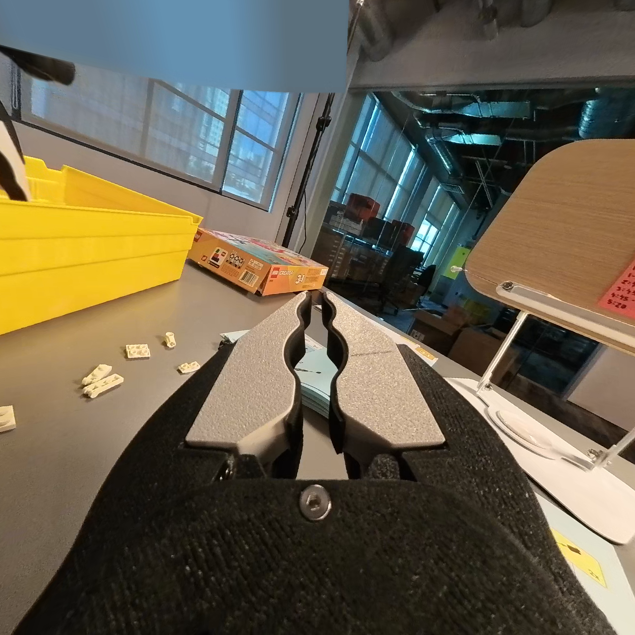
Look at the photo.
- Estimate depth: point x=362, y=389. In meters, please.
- 0.078 meters
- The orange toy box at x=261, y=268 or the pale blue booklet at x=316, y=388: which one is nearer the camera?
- the pale blue booklet
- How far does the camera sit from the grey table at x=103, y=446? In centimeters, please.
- 15.3 centimeters
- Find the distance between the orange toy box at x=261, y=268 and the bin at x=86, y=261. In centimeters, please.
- 25.3 centimeters
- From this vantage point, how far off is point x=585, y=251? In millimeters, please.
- 315 millimeters
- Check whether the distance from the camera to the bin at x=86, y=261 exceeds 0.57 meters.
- no
